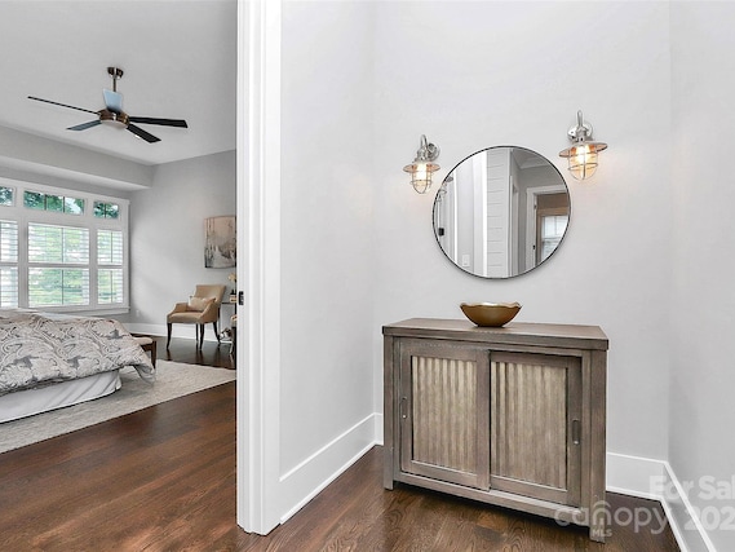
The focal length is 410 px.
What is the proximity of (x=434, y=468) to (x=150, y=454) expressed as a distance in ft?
5.13

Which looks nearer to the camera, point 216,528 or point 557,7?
point 216,528

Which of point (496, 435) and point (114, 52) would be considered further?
point (114, 52)

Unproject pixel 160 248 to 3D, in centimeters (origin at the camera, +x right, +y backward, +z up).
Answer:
(-341, -682, 45)

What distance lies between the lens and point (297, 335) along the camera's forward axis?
1.74 metres

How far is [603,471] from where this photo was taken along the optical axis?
4.91 feet

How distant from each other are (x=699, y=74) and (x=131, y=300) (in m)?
7.83

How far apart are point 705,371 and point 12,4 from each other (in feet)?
14.6

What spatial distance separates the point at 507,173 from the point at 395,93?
803 millimetres

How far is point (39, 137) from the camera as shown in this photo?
540 centimetres

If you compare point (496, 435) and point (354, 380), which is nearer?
point (496, 435)

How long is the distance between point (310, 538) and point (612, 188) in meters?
1.95

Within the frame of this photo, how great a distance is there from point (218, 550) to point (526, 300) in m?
1.68

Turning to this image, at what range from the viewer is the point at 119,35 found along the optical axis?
3200mm

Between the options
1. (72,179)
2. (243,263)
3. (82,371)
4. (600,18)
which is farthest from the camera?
(72,179)

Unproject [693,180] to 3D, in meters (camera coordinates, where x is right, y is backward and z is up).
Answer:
(1.17, -1.47, 0.34)

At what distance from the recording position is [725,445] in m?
1.12

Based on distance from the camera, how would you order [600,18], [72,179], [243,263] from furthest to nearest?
1. [72,179]
2. [600,18]
3. [243,263]

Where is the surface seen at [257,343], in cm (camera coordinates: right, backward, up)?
(-41, -154, -25)

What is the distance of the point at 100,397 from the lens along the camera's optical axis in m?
3.25

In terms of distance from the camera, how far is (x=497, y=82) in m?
2.11

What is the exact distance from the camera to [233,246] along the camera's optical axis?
6029mm

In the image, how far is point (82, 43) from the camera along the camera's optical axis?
10.8 feet
